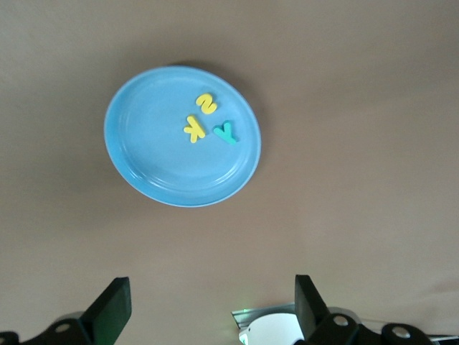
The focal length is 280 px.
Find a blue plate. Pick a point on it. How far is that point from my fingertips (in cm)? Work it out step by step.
Where the fingertips would meet: at (214, 280), depth ≈ 16.4 cm
Blue plate: at (177, 172), depth ≈ 39.8 cm
Forward = object depth - fingertip depth = 39.8 - 16.4 = 23.4 cm
Right of the fingertips ≈ -6.7 cm
Down from the fingertips ≈ -6.7 cm
Distance = sqrt(forward^2 + right^2 + down^2) = sqrt(23.4^2 + (-6.7)^2 + (-6.7)^2) = 25.2 cm
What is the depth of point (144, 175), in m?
0.396
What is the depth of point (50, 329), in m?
0.103
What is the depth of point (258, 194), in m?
0.428
